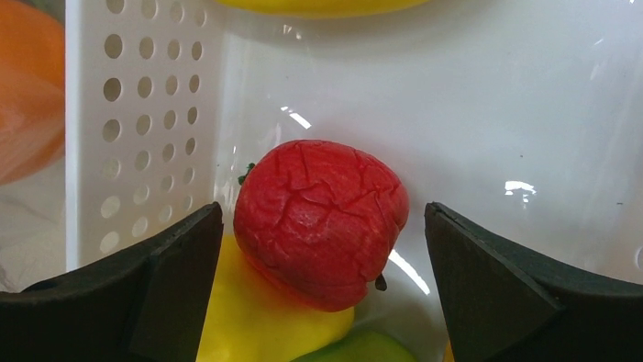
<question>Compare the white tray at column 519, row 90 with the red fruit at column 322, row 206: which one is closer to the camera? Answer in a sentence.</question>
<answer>I'd say the red fruit.</answer>
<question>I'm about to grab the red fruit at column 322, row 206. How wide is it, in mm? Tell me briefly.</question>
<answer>Looks like 59 mm.</answer>
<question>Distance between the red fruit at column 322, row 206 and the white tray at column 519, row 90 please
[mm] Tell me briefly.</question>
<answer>Around 97 mm.</answer>
